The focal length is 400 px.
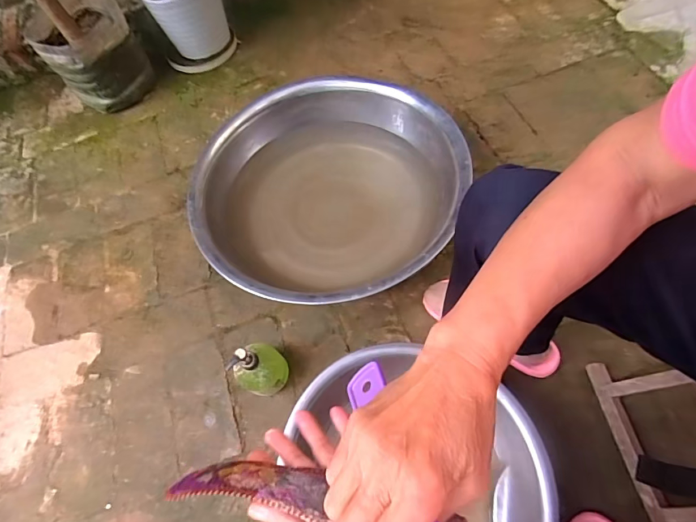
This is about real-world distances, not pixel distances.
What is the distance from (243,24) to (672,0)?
113.6 centimetres

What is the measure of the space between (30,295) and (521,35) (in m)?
1.371

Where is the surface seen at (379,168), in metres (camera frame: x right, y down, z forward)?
(0.069, -0.207, 0.912)

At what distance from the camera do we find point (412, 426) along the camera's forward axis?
24.3cm

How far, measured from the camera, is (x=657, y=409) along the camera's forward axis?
678 millimetres

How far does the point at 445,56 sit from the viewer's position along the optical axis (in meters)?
1.087

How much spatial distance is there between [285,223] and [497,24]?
0.821 m

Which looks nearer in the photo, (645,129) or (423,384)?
(423,384)

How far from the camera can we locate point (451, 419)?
0.795 ft

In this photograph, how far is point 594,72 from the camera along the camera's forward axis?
1.007 m

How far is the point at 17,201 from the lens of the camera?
98.9 cm

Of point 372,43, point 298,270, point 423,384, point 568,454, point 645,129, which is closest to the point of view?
point 423,384

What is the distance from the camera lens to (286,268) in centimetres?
82.8

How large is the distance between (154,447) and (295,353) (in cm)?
30.3

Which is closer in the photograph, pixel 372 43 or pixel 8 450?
pixel 8 450

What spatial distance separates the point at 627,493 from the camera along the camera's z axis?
24.99 inches

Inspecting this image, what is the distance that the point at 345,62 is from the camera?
113.3 centimetres

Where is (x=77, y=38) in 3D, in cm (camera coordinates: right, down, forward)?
(-68.1, -55.8, 98.1)

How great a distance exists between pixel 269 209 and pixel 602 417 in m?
0.725

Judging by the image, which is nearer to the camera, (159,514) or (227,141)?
(159,514)

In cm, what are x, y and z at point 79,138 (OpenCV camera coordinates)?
(-74.5, -33.7, 107.9)

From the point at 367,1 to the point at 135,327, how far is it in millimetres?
1121

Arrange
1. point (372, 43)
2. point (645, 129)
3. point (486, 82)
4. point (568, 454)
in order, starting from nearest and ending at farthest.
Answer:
1. point (645, 129)
2. point (568, 454)
3. point (486, 82)
4. point (372, 43)
